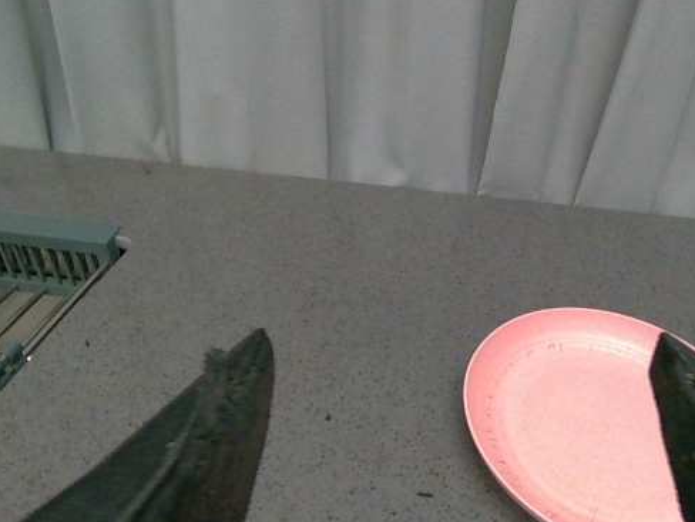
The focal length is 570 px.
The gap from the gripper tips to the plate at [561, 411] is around 38.1 centimetres.
